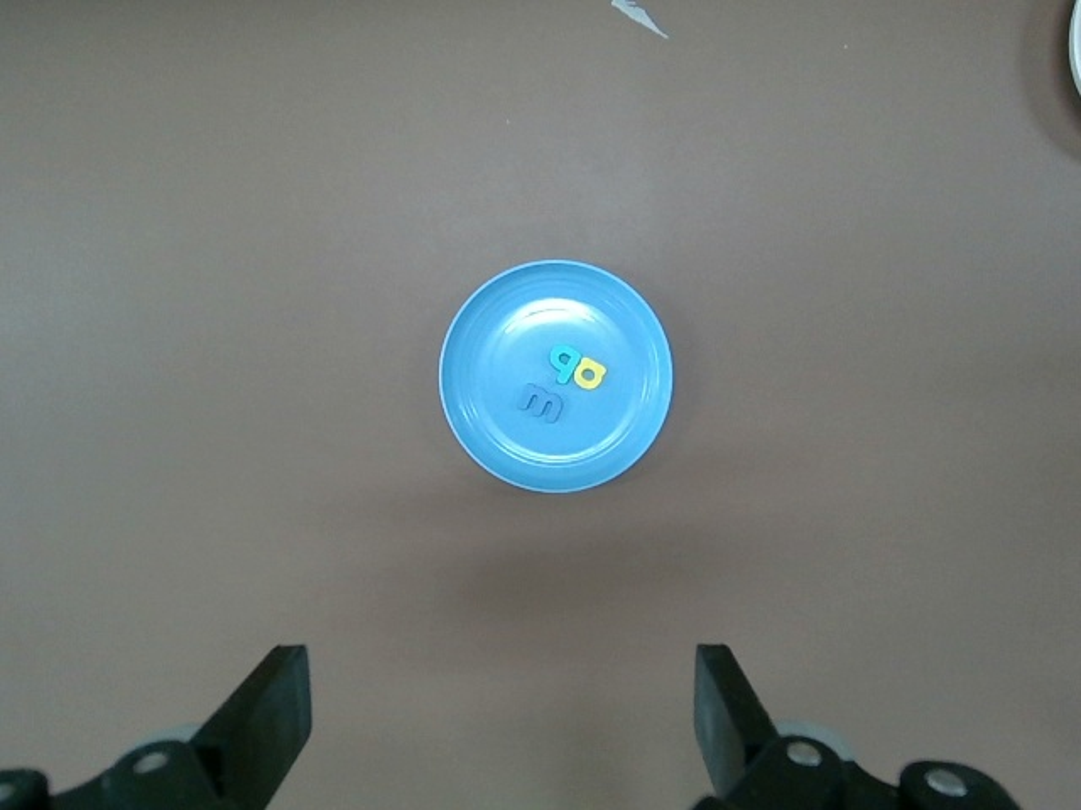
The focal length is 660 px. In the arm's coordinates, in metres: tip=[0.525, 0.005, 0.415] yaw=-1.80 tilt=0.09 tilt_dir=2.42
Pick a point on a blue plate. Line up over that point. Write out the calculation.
Blue plate: at (558, 358)
Going straight down, the gripper lands at: (553, 405)
Error right in the picture ≈ 0.005 m
Error up in the picture ≈ 0.041 m
Picture right, in the arm's axes = (cos(yaw), sin(yaw)) = (cos(-1.80), sin(-1.80)) = (-0.227, -0.974)
Picture up, in the arm's axes = (-sin(yaw), cos(yaw)) = (0.974, -0.227)
Move = error right · picture right + error up · picture up = 0.005 · (-0.227, -0.974) + 0.041 · (0.974, -0.227) = (0.039, -0.014) m
New position = tip + move = (0.525, 0.005) + (0.039, -0.014) = (0.564, -0.009) m
Length of the move = √(0.039² + (-0.014)²) = 0.041 m
Lined up already (within 0.02 m)? 0.041 ≥ 0.02, so no
